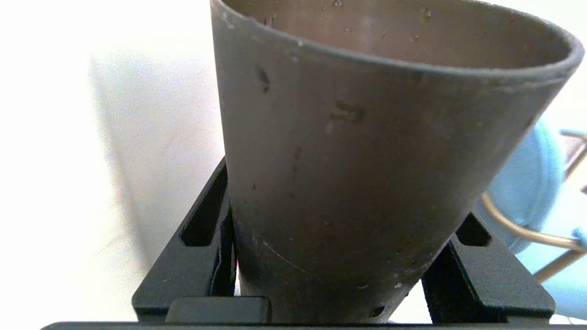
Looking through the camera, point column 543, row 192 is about 47.8 centimetres away.
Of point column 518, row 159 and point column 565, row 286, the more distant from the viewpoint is point column 565, row 286.
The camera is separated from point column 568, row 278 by 59.0 centimetres.
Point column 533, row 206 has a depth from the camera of 49.8 centimetres.
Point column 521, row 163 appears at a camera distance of 50.7 centimetres.
